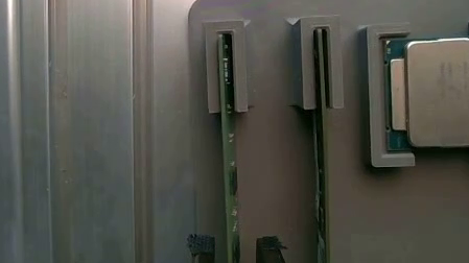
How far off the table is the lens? 0.188 metres
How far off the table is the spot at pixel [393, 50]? 0.019 metres
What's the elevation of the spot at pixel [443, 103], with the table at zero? 0.022 metres
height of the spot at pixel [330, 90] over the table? 0.030 metres
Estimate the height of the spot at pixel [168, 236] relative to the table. 0.000 metres
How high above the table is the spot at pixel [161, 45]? 0.000 metres
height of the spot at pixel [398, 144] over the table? 0.018 metres
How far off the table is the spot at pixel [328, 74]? 0.030 metres
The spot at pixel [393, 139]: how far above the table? 0.018 metres
